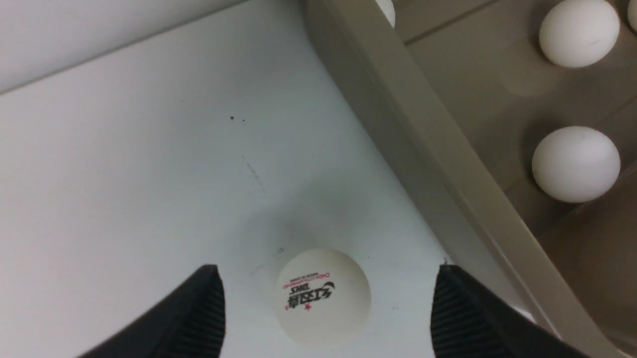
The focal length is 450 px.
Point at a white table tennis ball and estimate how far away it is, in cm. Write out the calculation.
Position in the image: (576, 157)
Edge pixels: (576, 126), (576, 202)
Apparent size = 202 - 126 = 76 px
Physical size ~ 3.9 cm
Distance from the camera = focal length * physical size / apparent size = 450 * 3.9 / 76 = 23.1 cm
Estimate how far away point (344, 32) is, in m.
0.152
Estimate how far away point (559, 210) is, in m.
0.253
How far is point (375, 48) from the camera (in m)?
0.147
